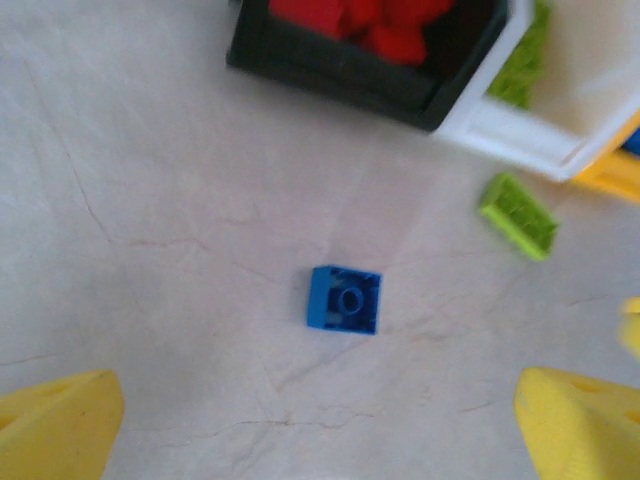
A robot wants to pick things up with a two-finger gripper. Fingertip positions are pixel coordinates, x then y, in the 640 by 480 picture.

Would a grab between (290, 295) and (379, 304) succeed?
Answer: Yes

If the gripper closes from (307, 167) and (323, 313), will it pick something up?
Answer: No

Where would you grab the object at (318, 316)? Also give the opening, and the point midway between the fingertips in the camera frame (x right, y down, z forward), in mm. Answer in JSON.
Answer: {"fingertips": [[331, 343], [338, 258]], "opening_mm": 45, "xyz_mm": [11, 31, 209]}

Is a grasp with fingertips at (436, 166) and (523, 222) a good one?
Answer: No

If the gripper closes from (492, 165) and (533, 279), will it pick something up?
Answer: No

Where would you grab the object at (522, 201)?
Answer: [[473, 193], [541, 262]]

